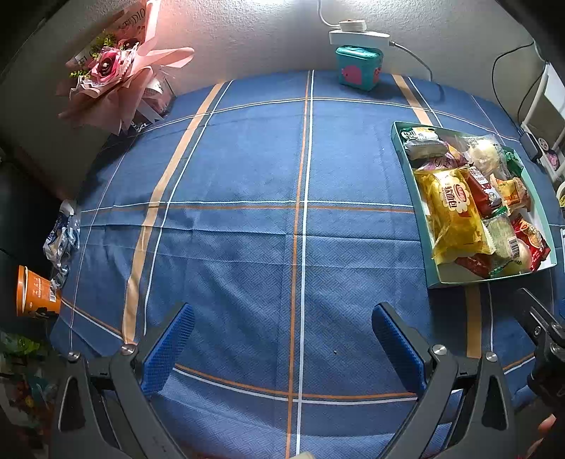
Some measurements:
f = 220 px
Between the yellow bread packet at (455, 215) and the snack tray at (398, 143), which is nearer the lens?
The yellow bread packet.

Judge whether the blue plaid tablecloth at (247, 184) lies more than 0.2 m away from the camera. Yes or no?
Yes.

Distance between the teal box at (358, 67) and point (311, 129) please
0.181 m.

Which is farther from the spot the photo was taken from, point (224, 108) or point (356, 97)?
Point (224, 108).

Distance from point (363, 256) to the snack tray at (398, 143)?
0.168 m.

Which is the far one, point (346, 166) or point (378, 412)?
Point (346, 166).

